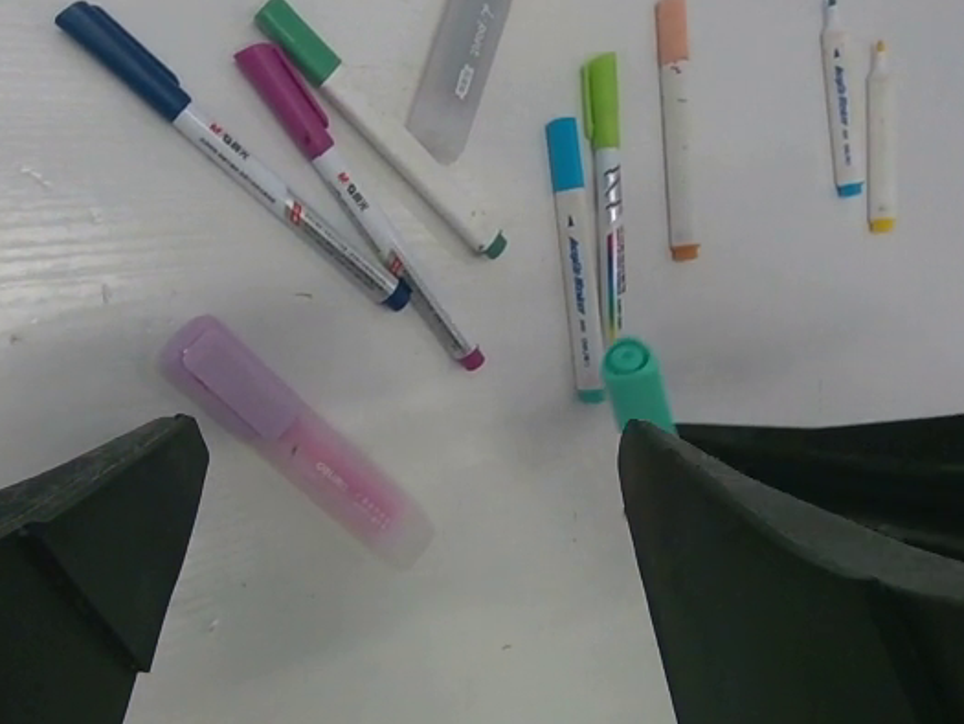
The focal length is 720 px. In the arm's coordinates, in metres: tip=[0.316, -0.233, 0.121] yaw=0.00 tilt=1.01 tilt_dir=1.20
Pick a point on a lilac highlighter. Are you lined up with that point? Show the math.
Lilac highlighter: pixel (208, 362)
Going straight down, the gripper lands at: (273, 406)
Error right in the image: about -0.021 m
Error up in the image: about 0.014 m
Image right, in the arm's axes = (cos(yaw), sin(yaw)) = (cos(0.00), sin(0.00)) = (1.000, 0.000)
Image up, in the arm's axes = (-sin(yaw), cos(yaw)) = (0.000, 1.000)
Move = error right * image right + error up * image up = -0.021 * (1.000, 0.000) + 0.014 * (0.000, 1.000) = (-0.021, 0.014) m
Target = tip + move = (0.316, -0.233) + (-0.021, 0.014) = (0.295, -0.219) m
Distance to move = sqrt((-0.021)^2 + 0.014^2) = 0.025 m
Lined up (within 0.02 m)? 0.025 >= 0.02, so no
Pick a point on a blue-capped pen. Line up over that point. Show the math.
Blue-capped pen: pixel (85, 22)
Going straight down, the gripper lands at: (273, 406)
Error right in the image: about -0.057 m
Error up in the image: about 0.115 m
Image right, in the arm's axes = (cos(yaw), sin(yaw)) = (cos(0.00), sin(0.00)) = (1.000, 0.000)
Image up, in the arm's axes = (-sin(yaw), cos(yaw)) = (0.000, 1.000)
Move = error right * image right + error up * image up = -0.057 * (1.000, 0.000) + 0.115 * (0.000, 1.000) = (-0.057, 0.115) m
Target = tip + move = (0.316, -0.233) + (-0.057, 0.115) = (0.259, -0.118) m
Distance to move = sqrt((-0.057)^2 + 0.115^2) = 0.128 m
Lined up before moving (within 0.02 m)? 0.128 >= 0.02, so no
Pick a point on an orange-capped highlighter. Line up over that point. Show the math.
Orange-capped highlighter: pixel (469, 33)
Going straight down, the gripper lands at: (273, 406)
Error right in the image: about 0.073 m
Error up in the image: about 0.138 m
Image right, in the arm's axes = (cos(yaw), sin(yaw)) = (cos(0.00), sin(0.00)) = (1.000, 0.000)
Image up, in the arm's axes = (-sin(yaw), cos(yaw)) = (0.000, 1.000)
Move = error right * image right + error up * image up = 0.073 * (1.000, 0.000) + 0.138 * (0.000, 1.000) = (0.073, 0.138) m
Target = tip + move = (0.316, -0.233) + (0.073, 0.138) = (0.389, -0.095) m
Distance to move = sqrt(0.073^2 + 0.138^2) = 0.156 m
Lined up before moving (within 0.02 m)? 0.156 >= 0.02, so no
